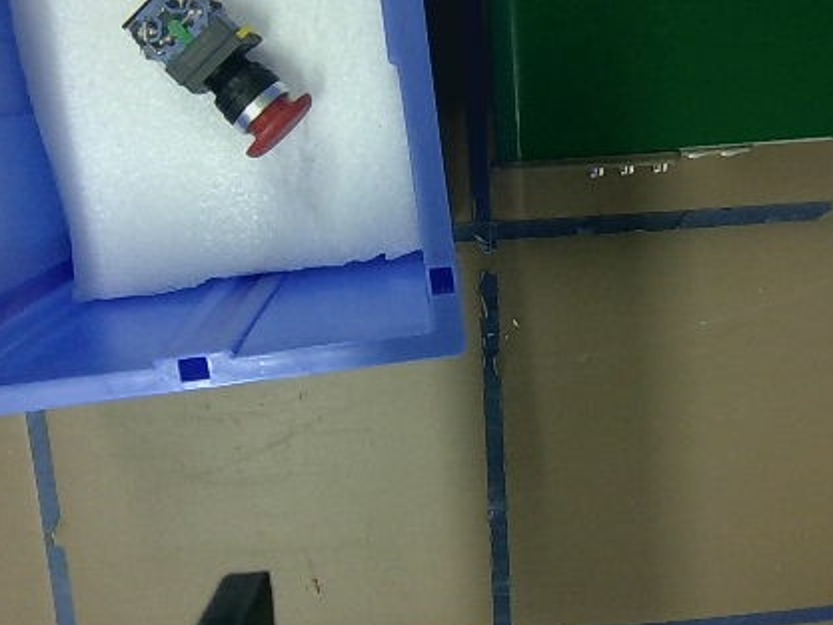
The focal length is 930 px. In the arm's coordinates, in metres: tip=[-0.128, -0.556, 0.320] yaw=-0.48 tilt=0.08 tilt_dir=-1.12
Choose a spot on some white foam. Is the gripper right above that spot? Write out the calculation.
White foam: at (166, 200)
Where the gripper would land: (462, 267)
Offset right in the image ≈ -0.139 m
Offset up in the image ≈ 0.042 m
Image right, in the arm's axes = (cos(yaw), sin(yaw)) = (cos(-0.48), sin(-0.48)) = (0.887, -0.462)
Image up, in the arm's axes = (-sin(yaw), cos(yaw)) = (0.462, 0.887)
Move = offset right × image right + offset up × image up = -0.139 × (0.887, -0.462) + 0.042 × (0.462, 0.887) = (-0.104, 0.101) m
Goal = tip + move = (-0.128, -0.556) + (-0.104, 0.101) = (-0.232, -0.455) m
Distance to move = √((-0.104)² + 0.101²) = 0.145 m
Lined up (within 0.02 m)? 0.145 ≥ 0.02, so no
